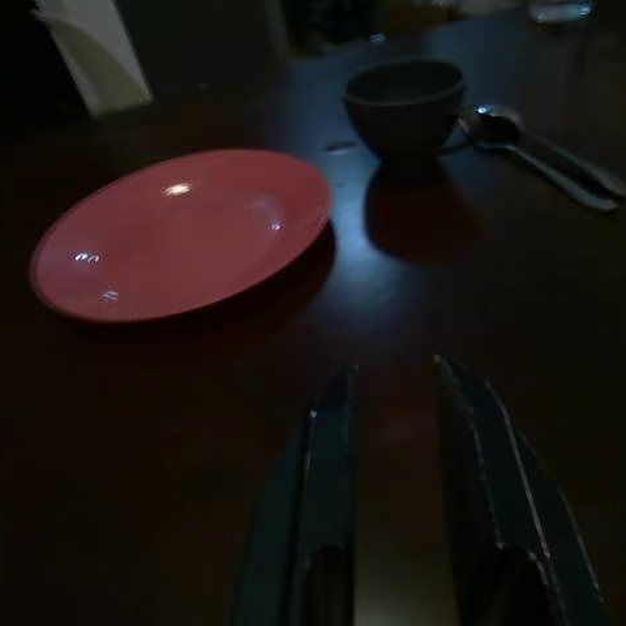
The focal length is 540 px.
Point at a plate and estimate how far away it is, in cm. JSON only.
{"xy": [193, 228], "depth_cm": 41.1}
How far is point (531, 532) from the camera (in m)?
0.07
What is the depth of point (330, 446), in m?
0.08
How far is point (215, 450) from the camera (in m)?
0.26
